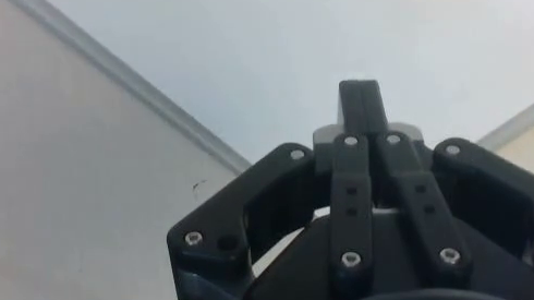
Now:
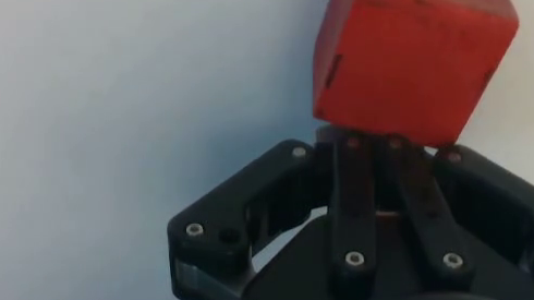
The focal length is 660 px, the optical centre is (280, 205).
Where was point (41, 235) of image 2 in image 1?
out of view
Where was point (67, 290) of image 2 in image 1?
out of view
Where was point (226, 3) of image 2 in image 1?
out of view
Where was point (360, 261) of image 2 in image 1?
moved
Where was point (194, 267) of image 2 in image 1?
moved
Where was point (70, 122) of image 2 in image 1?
out of view
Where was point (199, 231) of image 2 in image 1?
moved
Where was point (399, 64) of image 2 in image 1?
out of view
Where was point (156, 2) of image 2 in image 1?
out of view
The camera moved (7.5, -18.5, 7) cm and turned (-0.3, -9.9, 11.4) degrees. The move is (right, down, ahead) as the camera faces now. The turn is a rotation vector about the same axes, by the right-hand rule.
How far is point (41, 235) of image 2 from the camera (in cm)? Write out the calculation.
Same point in image 1: out of view, so can't triangulate
Depth: about 34.3 cm
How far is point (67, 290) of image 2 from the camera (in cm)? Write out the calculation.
Same point in image 1: out of view, so can't triangulate
Depth: about 37.2 cm
